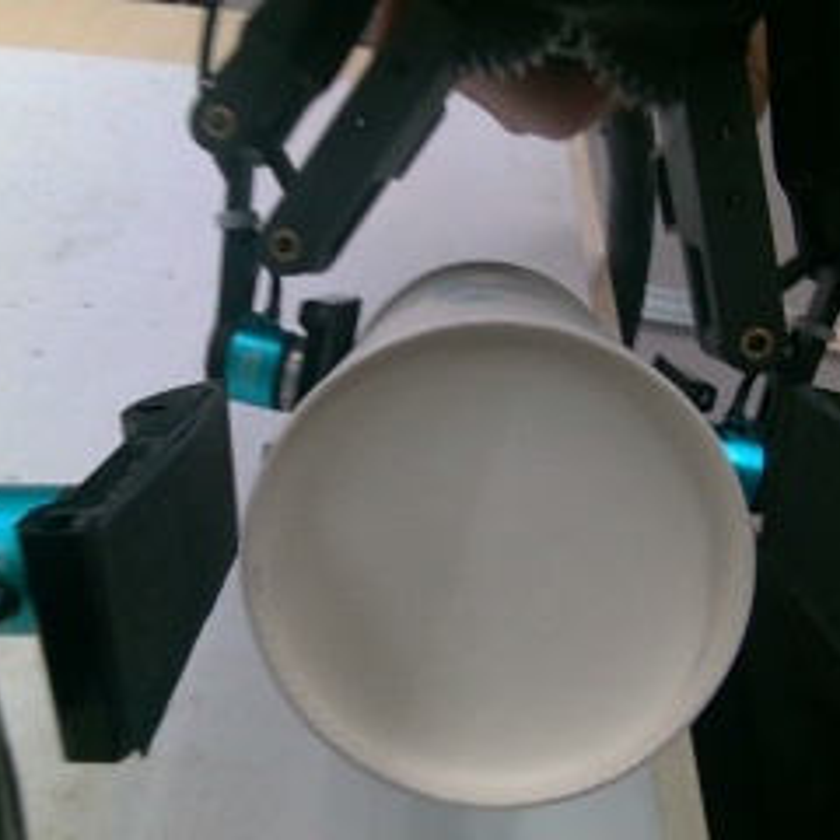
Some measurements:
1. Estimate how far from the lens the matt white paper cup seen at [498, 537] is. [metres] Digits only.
0.081
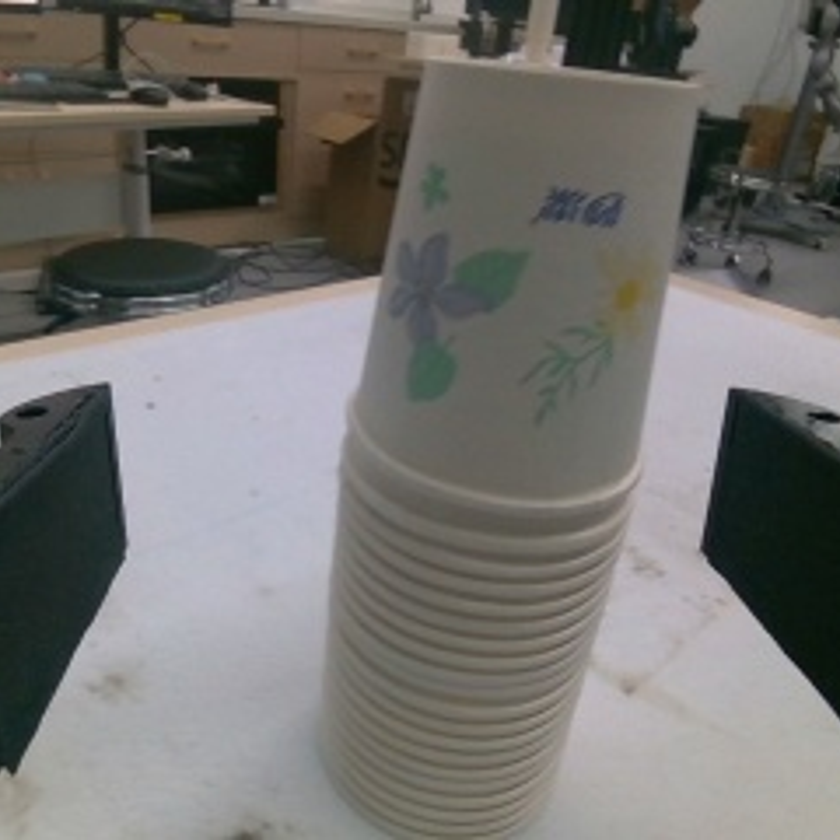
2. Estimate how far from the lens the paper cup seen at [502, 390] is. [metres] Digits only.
0.148
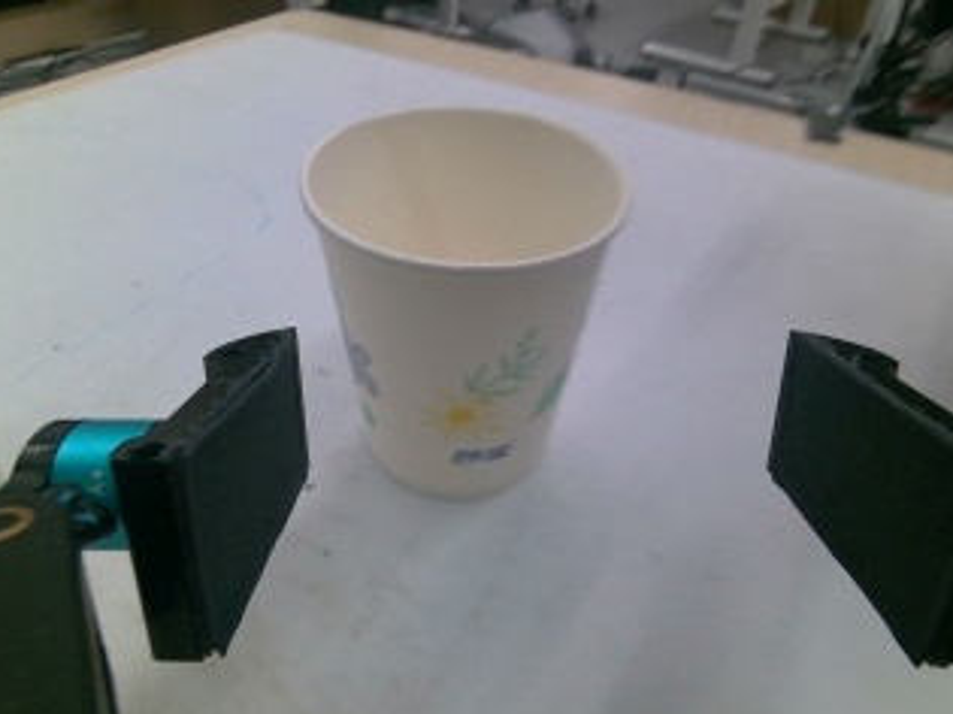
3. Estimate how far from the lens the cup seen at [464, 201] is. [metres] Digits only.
0.172
